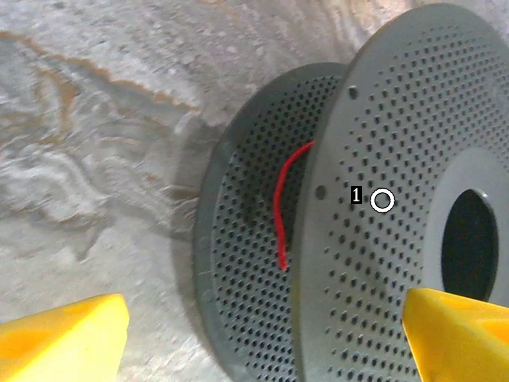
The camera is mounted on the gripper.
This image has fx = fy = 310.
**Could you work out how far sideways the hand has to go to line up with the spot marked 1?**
34 millimeters to the right.

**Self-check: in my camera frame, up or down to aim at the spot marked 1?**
Up.

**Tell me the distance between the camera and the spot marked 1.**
Approximately 90 millimeters.

